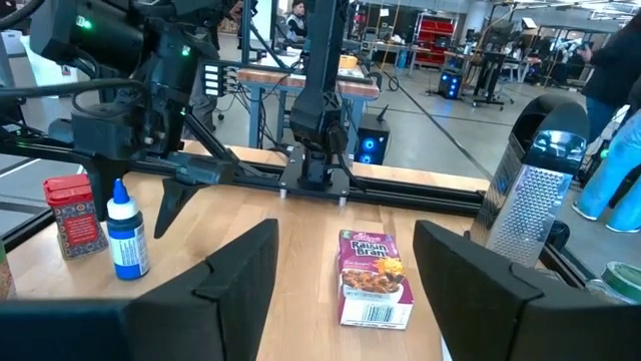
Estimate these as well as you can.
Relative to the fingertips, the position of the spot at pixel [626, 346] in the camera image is lower.
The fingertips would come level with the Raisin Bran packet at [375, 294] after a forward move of 7 inches.
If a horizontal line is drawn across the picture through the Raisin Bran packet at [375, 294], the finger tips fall above it.
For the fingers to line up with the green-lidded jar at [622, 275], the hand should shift 11 inches to the right.
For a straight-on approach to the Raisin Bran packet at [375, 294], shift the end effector 2 inches to the right and 7 inches down.
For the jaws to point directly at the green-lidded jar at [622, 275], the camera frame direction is down.
